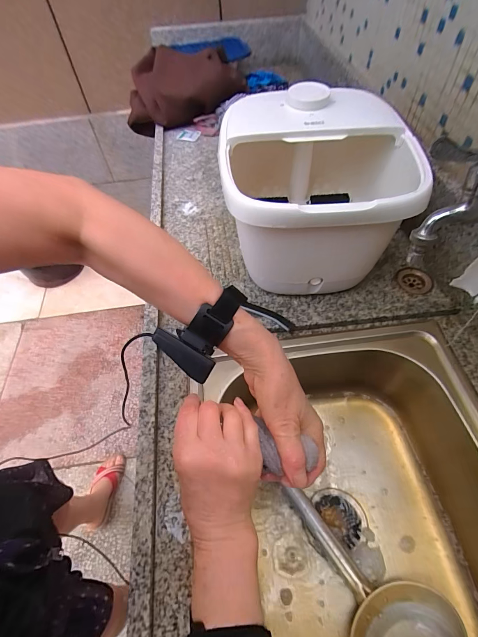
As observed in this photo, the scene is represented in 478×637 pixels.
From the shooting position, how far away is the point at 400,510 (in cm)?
57.7

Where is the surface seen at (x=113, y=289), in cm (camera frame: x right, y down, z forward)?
(-69.3, -16.3, 179.0)

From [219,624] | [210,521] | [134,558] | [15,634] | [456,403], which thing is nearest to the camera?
[219,624]

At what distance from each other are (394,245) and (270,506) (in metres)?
0.595

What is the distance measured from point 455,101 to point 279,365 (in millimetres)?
592

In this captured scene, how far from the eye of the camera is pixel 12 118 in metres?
1.465

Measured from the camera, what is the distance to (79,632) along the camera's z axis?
485 millimetres

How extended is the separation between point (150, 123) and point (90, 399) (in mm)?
1091

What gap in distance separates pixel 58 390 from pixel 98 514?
1.984ft

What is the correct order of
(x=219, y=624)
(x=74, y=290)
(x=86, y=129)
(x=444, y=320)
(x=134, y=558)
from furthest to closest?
(x=74, y=290)
(x=86, y=129)
(x=444, y=320)
(x=134, y=558)
(x=219, y=624)

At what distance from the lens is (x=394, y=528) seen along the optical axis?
1.851 ft

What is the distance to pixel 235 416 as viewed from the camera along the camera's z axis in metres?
0.309

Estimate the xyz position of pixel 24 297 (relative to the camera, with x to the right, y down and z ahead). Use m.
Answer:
(-1.156, -0.114, 1.743)

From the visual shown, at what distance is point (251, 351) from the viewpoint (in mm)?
312

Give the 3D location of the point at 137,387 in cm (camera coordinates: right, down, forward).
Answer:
(-44.2, 30.0, 140.8)

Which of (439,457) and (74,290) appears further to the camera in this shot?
(74,290)

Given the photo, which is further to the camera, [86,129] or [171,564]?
[86,129]

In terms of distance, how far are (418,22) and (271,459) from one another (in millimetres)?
828

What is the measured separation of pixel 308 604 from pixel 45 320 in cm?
164.1

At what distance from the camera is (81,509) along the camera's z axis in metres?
0.929

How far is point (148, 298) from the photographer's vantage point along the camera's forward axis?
29.7cm

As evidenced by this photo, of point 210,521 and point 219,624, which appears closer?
point 219,624

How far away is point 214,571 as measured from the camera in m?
0.262
